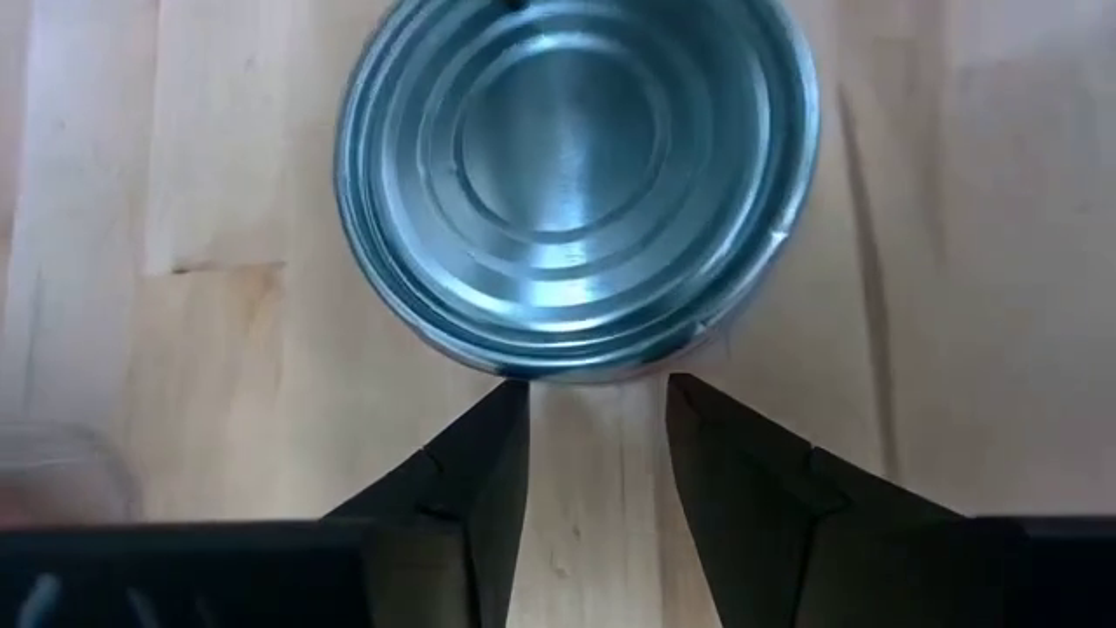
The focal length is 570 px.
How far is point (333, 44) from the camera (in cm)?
14.3
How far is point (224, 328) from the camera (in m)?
0.140
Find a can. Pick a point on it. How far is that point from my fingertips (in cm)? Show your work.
Where the fingertips would meet: at (609, 410), depth ≈ 10.9 cm
Can: at (578, 184), depth ≈ 9.7 cm
Forward = object depth - fingertip depth = 9.7 - 10.9 = -1.2 cm
Right of the fingertips ≈ -0.7 cm
Down from the fingertips ≈ -4.0 cm
Straight-line distance = √(forward² + right² + down²) = √((-1.2)² + (-0.7)² + (-4.0)²) = 4.2 cm
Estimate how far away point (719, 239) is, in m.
0.089
